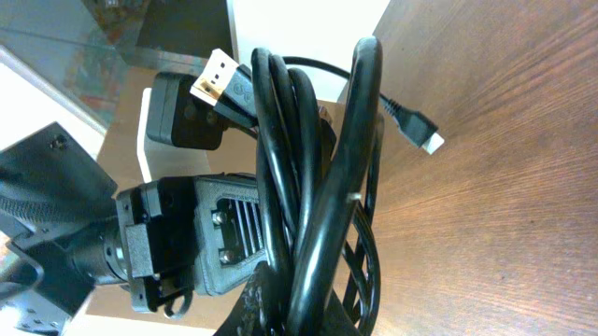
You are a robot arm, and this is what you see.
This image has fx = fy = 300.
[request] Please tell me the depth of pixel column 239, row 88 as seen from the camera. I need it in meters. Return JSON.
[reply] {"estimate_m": 0.181}
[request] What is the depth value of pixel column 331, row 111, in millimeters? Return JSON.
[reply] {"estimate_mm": 1135}
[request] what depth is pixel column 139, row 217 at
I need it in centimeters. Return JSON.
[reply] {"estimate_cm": 15.7}
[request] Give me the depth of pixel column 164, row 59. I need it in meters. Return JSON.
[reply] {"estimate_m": 1.159}
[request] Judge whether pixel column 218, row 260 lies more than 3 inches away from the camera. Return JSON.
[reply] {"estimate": true}
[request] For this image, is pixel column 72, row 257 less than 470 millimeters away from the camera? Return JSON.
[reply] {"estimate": true}
